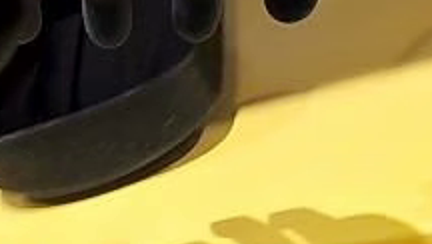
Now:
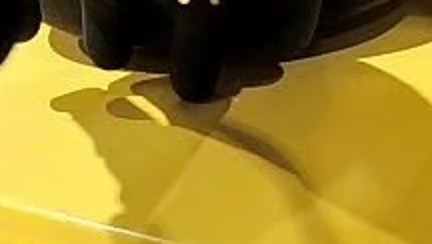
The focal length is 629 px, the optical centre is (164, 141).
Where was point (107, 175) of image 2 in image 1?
out of view
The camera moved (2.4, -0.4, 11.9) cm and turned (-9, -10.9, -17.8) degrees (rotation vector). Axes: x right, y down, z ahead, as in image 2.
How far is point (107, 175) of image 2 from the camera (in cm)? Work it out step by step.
Same point in image 1: out of view, so can't triangulate
Estimated depth ≈ 15.2 cm
